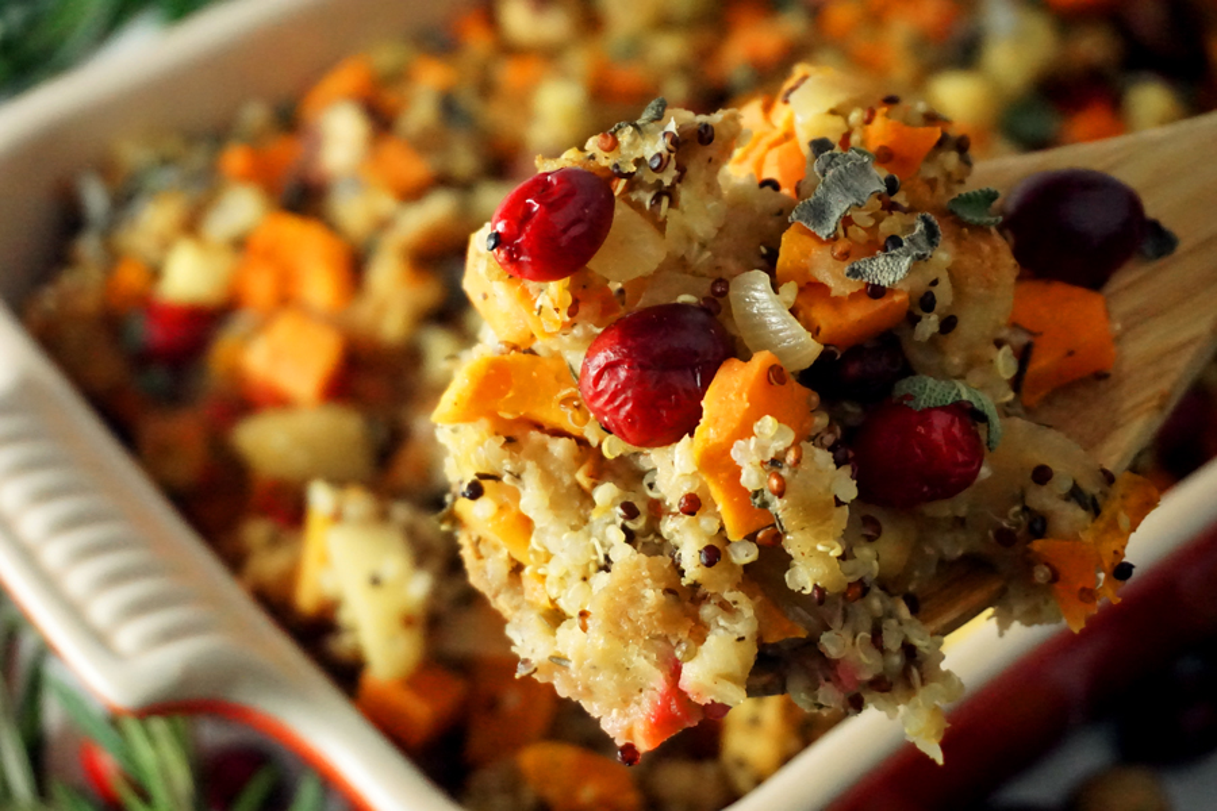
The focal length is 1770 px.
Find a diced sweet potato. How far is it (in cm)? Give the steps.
Location: (738, 423)
Endpoints: (728, 535), (761, 352)
Size in pixels = sqrt((761 - 728)**2 + (535 - 352)**2) = 186 px
Real size ~ 1.8 cm
Distance from the camera = focal length * real size / size in pixels = 1770 * 1.8 / 186 = 17.1 cm
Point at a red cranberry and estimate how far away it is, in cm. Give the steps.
Location: (653, 372)
Endpoints: (601, 423), (711, 315)
Size in pixels = sqrt((711 - 601)**2 + (423 - 315)**2) = 154 px
Real size ~ 1.5 cm
Distance from the camera = focal length * real size / size in pixels = 1770 * 1.5 / 154 = 17.2 cm
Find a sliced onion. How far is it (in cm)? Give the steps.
Location: (770, 322)
Endpoints: (733, 279), (806, 366)
Size in pixels = sqrt((806 - 733)**2 + (366 - 279)**2) = 114 px
Real size ~ 1.1 cm
Distance from the camera = focal length * real size / size in pixels = 1770 * 1.1 / 114 = 17.1 cm
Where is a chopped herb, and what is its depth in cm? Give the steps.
Location: (945, 396)
Endpoints: (899, 381), (1001, 421)
Size in pixels = sqrt((1001 - 899)**2 + (421 - 381)**2) = 110 px
Real size ~ 1.1 cm
Distance from the camera = focal length * real size / size in pixels = 1770 * 1.1 / 110 = 17.7 cm
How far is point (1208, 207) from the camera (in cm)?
21.3
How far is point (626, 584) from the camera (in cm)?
17.0
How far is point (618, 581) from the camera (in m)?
0.171
